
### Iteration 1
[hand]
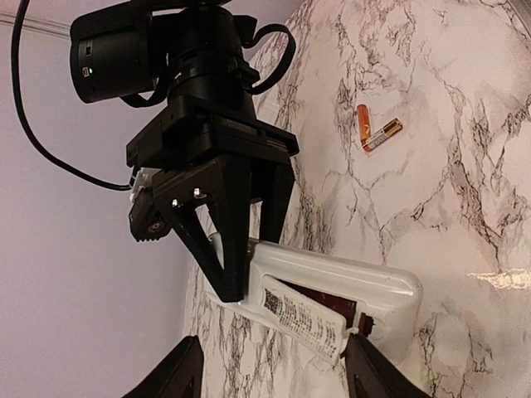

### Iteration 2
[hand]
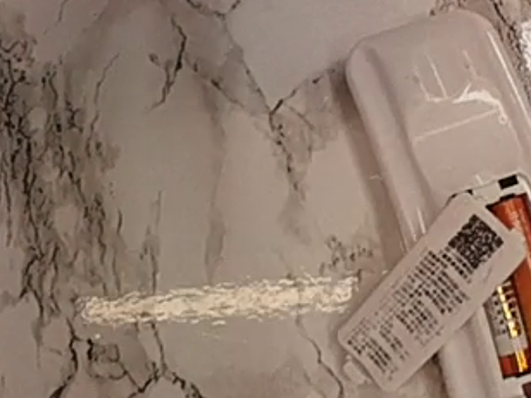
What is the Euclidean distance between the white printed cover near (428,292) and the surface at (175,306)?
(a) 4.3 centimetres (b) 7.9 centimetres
b
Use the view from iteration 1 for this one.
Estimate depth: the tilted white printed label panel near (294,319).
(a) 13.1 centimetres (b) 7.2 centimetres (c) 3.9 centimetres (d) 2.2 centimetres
a
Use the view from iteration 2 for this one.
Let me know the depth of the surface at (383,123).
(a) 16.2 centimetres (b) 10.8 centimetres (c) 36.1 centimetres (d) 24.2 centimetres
a
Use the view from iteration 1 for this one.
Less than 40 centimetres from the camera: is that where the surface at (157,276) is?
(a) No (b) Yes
a
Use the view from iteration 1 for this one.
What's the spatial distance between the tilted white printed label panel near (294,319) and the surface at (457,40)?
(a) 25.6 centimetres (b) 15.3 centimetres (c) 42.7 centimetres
a
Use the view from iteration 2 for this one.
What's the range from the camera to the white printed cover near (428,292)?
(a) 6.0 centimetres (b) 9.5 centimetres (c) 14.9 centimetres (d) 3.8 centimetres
c
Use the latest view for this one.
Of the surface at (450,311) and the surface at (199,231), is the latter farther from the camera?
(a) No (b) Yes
b
